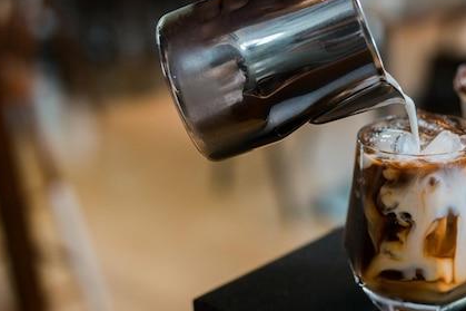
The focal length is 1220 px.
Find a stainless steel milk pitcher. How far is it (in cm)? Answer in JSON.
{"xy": [270, 61], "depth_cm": 62.0}
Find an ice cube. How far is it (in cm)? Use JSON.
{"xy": [445, 144], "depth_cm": 64.5}
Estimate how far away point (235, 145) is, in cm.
63.9
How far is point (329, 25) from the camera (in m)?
0.62
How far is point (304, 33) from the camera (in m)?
0.62
